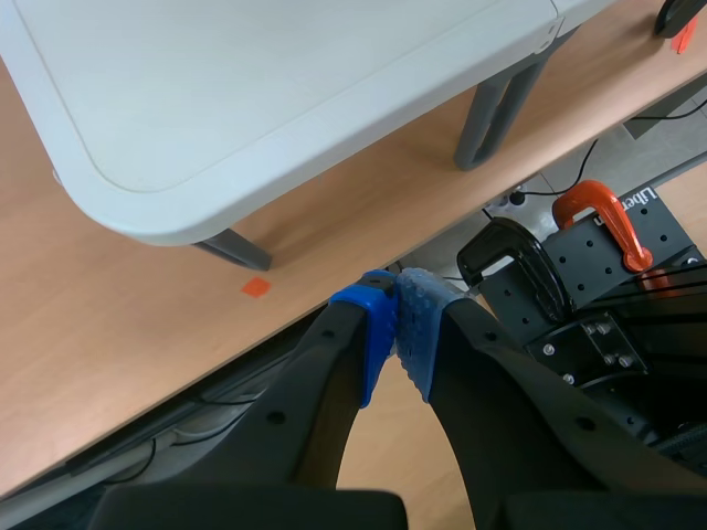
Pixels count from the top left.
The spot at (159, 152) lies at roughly 227 mm from the camera.
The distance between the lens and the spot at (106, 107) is 230 mm.
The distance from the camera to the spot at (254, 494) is 47 mm.
